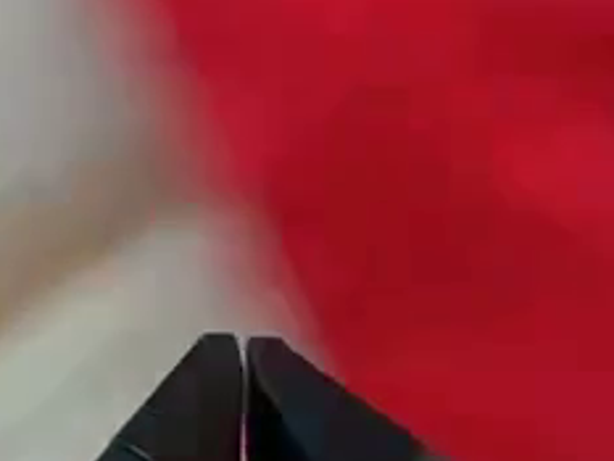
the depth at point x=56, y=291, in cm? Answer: Approx. 13 centimetres
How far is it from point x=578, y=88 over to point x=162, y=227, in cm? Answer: Approx. 6 centimetres
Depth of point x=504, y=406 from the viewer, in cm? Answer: Approx. 13 centimetres
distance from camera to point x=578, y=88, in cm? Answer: Approx. 12 centimetres
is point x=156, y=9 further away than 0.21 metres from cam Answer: No
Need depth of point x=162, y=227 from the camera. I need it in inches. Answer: Approx. 5 inches
